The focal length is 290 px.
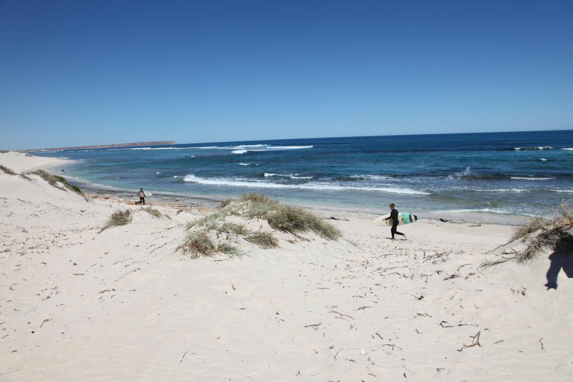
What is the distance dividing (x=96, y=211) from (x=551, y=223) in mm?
15884

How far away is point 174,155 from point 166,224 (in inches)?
2580

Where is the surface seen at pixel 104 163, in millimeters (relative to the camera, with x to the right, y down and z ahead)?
(-33641, -5159, 54031)

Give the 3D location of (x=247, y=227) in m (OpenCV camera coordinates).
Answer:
(-1.03, 0.94, 7.62)

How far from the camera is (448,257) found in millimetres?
6152

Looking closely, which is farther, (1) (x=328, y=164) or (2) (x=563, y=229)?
(1) (x=328, y=164)

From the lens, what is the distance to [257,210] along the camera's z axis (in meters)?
8.41

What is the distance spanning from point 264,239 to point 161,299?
2664 millimetres

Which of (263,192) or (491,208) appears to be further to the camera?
(263,192)

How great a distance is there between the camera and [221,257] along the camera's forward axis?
603 cm

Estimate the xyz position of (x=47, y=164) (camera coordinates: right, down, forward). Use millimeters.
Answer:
(-40505, -4419, 49688)

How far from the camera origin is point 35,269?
6781 millimetres

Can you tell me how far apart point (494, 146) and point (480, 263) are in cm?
6415

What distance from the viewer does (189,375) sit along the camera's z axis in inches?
131

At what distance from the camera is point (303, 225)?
26.8 ft

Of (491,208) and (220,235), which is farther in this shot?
(491,208)

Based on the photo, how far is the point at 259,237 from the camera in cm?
697

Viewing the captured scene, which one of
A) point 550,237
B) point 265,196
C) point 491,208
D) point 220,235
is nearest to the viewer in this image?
point 550,237

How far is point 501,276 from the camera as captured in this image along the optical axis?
461cm

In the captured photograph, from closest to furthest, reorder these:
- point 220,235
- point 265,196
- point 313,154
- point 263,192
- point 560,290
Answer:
point 560,290 → point 220,235 → point 265,196 → point 263,192 → point 313,154

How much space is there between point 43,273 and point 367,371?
726cm

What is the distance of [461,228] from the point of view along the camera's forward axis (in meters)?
11.8

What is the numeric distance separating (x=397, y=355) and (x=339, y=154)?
52428mm
